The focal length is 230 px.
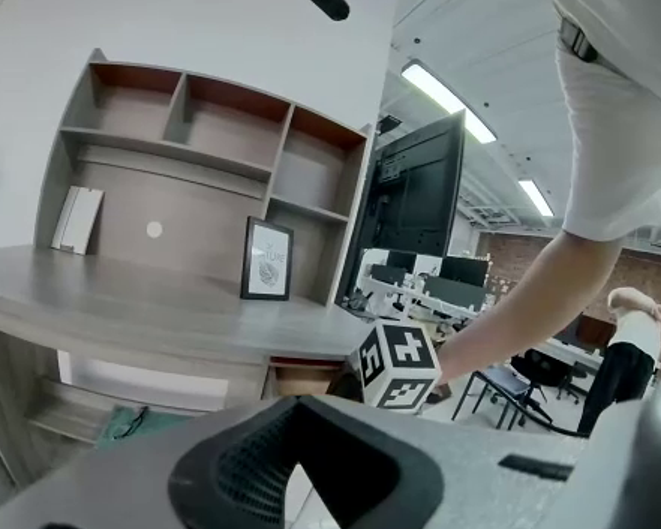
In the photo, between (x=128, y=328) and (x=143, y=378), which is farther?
(x=143, y=378)

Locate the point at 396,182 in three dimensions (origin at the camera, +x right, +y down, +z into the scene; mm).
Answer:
(348, -430, 1162)

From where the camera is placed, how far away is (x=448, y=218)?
0.931m

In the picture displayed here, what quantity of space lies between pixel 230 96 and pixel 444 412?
8.610 ft

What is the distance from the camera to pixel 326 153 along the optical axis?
2.534ft

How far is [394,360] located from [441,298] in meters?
2.702

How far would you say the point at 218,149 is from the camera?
616 millimetres

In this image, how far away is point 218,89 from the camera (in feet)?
1.691

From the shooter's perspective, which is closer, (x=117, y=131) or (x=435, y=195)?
(x=117, y=131)

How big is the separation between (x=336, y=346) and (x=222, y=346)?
19.0cm

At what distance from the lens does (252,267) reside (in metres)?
0.531

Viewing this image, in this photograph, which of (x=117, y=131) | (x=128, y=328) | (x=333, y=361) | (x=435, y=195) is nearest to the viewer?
(x=128, y=328)

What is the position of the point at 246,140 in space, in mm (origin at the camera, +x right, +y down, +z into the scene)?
(-255, -405, 650)

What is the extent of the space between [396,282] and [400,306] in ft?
2.749

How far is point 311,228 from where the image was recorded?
2.554ft

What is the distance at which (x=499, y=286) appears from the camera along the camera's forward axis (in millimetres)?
2158

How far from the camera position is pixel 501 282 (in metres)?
2.157

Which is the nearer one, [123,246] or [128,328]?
[128,328]

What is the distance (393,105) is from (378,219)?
6.814 ft

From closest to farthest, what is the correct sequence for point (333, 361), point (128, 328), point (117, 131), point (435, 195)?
1. point (128, 328)
2. point (333, 361)
3. point (117, 131)
4. point (435, 195)

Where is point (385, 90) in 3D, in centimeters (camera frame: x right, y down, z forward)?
(66.4, -192.8, 222.9)

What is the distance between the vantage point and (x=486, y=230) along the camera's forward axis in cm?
504.8

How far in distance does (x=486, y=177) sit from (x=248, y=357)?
14.773 feet
